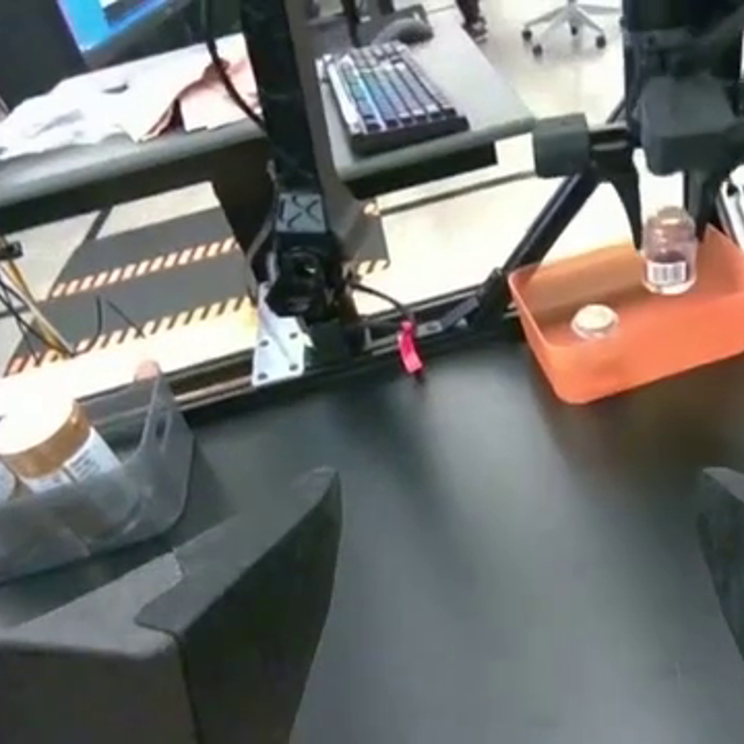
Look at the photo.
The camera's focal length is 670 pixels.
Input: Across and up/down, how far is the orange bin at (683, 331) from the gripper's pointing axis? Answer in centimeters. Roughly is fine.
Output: right: 16 centimetres; down: 9 centimetres
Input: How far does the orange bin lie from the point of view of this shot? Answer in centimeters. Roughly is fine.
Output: ~52 centimetres
